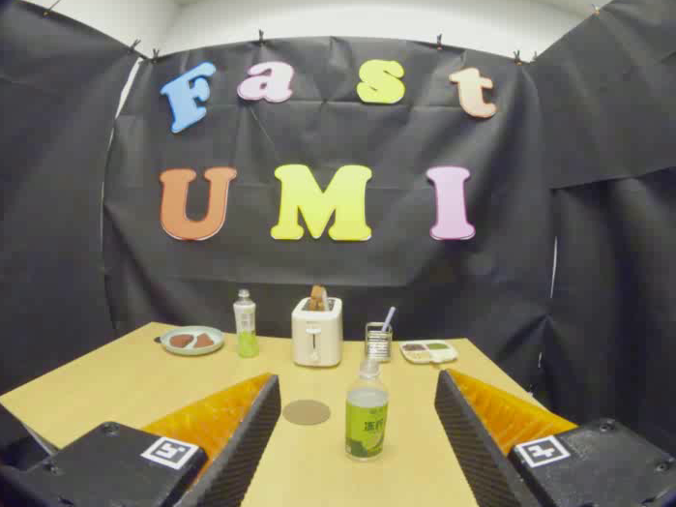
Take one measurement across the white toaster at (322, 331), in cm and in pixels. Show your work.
Actual size ≈ 12.2 cm
Opposite edges: (292, 331), (341, 331)
Size in the image = 341 - 292 = 49 px
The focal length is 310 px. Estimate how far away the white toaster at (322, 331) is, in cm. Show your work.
Distance from the camera = focal length * actual size / size in the image = 310 * 12.2 / 49 = 77.2 cm
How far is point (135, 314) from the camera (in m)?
0.952
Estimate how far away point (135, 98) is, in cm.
96.4
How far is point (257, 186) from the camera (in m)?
1.019
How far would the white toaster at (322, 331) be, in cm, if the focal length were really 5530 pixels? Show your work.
Distance from the camera = focal length * actual size / size in the image = 5530 * 12.2 / 49 = 1376.9 cm
